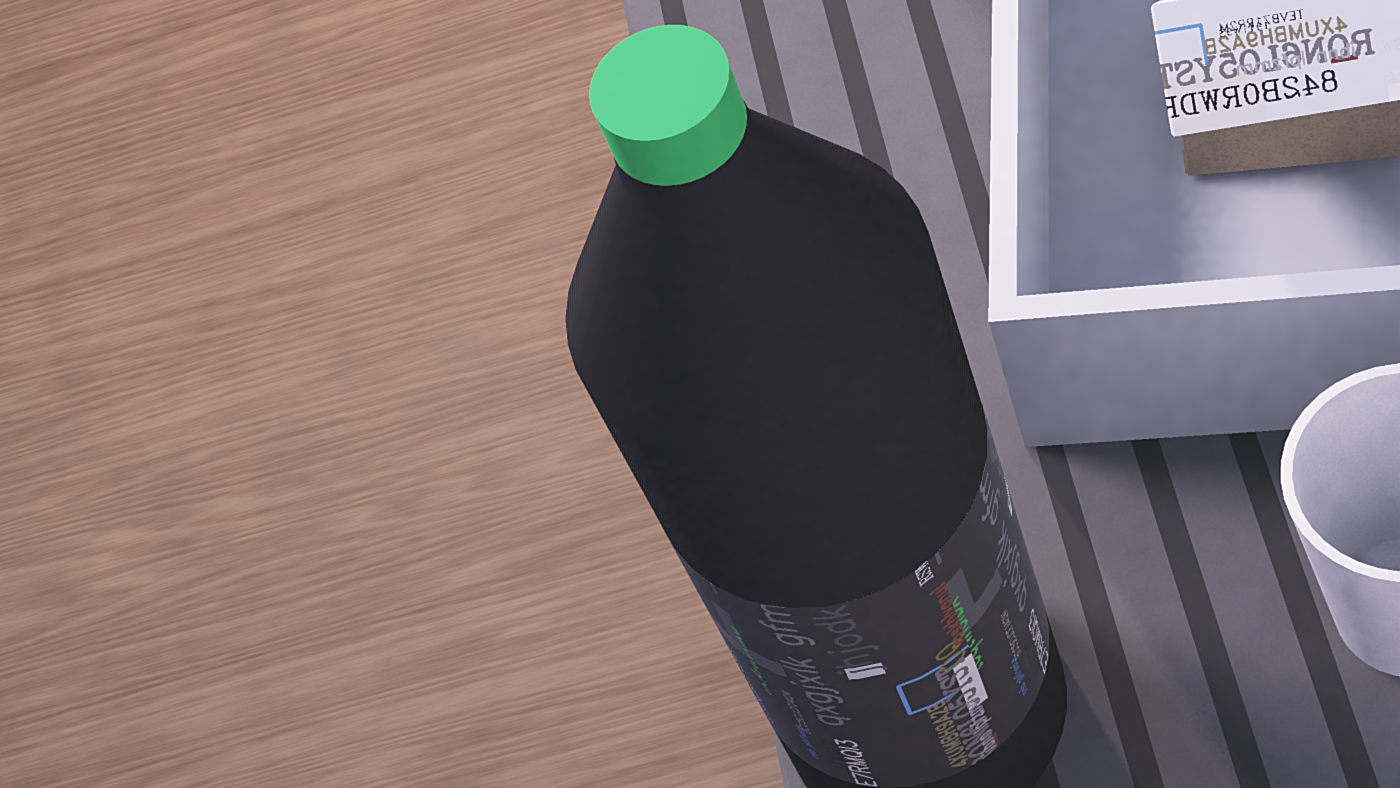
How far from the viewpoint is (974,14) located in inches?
36.41

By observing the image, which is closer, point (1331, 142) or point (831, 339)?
point (831, 339)

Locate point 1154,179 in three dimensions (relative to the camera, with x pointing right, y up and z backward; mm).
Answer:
(153, 72, -865)

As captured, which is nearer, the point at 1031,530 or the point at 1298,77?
the point at 1298,77

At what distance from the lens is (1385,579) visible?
2.243 ft

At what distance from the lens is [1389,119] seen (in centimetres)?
82.6

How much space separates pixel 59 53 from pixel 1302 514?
1.390m

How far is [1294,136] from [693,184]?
35.8cm

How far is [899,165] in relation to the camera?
89.8cm

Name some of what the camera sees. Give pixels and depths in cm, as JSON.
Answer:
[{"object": "bottle", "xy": [810, 432], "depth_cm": 57.3}]

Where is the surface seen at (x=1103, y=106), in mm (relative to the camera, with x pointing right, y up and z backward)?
(139, 99, -886)

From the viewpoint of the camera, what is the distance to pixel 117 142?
184.0 centimetres

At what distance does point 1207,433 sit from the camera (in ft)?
2.665

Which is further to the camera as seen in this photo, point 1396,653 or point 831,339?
point 1396,653

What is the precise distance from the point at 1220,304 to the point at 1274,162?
117 millimetres

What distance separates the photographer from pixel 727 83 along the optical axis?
52.9 cm

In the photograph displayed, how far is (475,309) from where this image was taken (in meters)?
1.681

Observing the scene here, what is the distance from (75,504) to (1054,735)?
3.443 feet
